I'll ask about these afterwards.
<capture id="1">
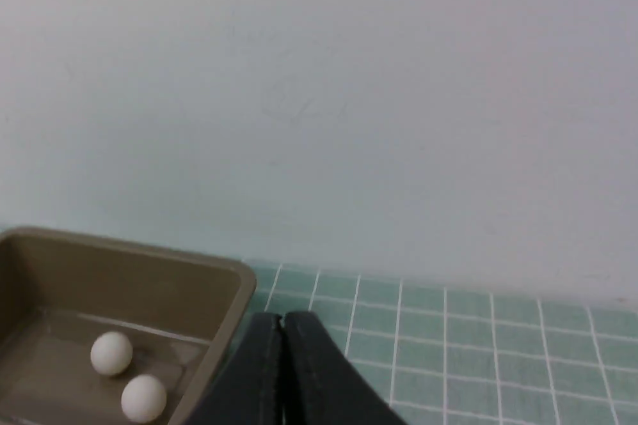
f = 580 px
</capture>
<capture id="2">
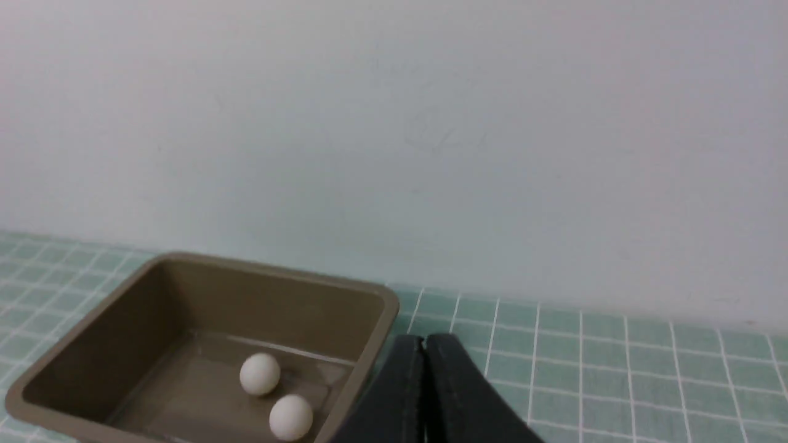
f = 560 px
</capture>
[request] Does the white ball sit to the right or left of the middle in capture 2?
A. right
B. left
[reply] B
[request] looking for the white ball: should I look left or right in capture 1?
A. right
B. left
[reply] B
